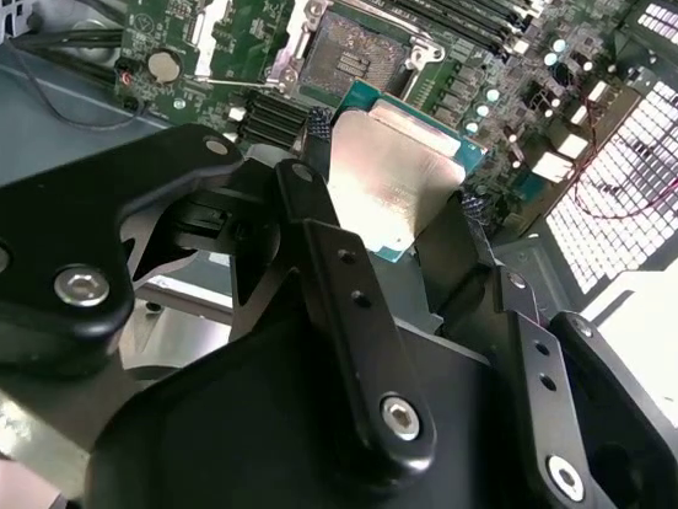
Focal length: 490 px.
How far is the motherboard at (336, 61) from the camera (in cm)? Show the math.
Actual size ≈ 32.2 cm
Edges: (118, 61), (613, 61)
Apparent size = 613 - 118 = 495 px
Distance = focal length × actual size / apparent size = 490 × 32.2 / 495 = 31.9 cm
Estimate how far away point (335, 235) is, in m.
0.090
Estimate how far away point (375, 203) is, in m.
0.149
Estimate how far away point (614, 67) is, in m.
0.304
